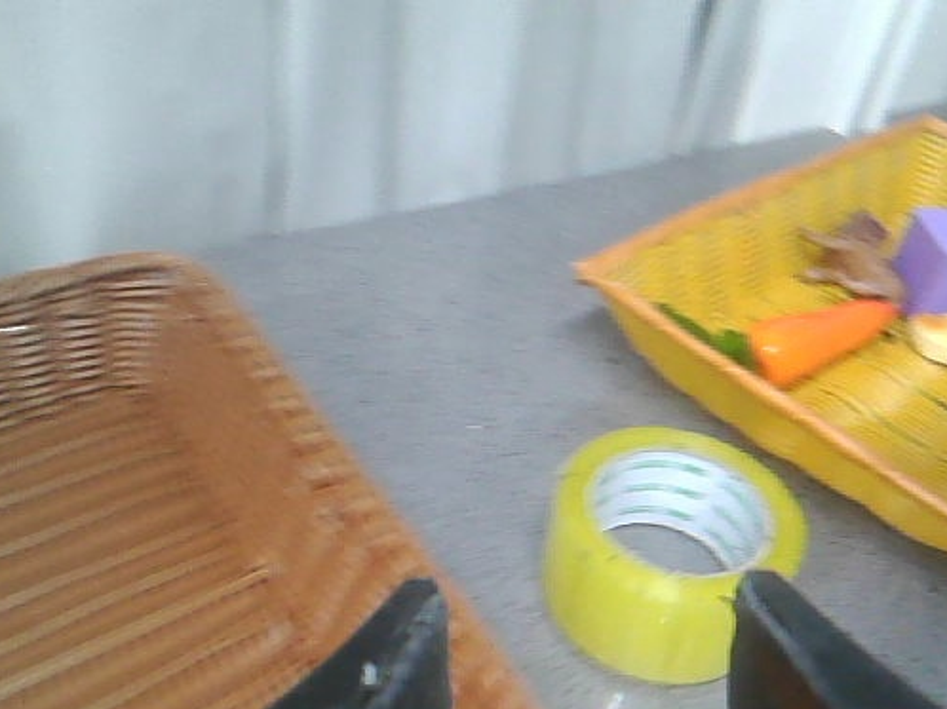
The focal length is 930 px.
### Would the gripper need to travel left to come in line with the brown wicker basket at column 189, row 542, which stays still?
Yes.

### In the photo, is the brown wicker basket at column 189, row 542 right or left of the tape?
left

